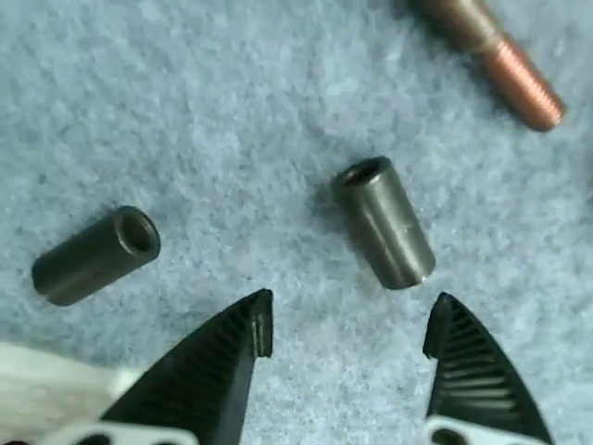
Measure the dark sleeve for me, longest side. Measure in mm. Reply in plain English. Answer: The longest side of the dark sleeve is approximately 38mm.
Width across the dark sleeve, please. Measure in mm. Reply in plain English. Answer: To grasp the dark sleeve, the gripper must open about 17mm.
